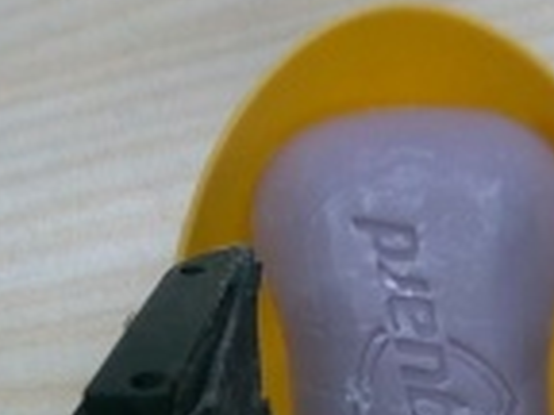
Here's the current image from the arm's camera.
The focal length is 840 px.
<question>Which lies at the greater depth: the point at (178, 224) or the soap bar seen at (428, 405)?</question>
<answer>the point at (178, 224)</answer>
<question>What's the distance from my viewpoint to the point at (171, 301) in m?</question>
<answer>about 0.090 meters</answer>
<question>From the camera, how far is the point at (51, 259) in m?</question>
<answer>about 0.182 meters</answer>
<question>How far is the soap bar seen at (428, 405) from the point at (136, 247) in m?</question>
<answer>about 0.101 meters</answer>
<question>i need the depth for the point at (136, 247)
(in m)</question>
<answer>about 0.180 meters</answer>
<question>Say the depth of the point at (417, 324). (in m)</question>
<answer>about 0.092 meters</answer>
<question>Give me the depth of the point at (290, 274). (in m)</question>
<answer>about 0.098 meters</answer>
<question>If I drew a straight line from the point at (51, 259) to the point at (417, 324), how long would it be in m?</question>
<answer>about 0.109 meters</answer>
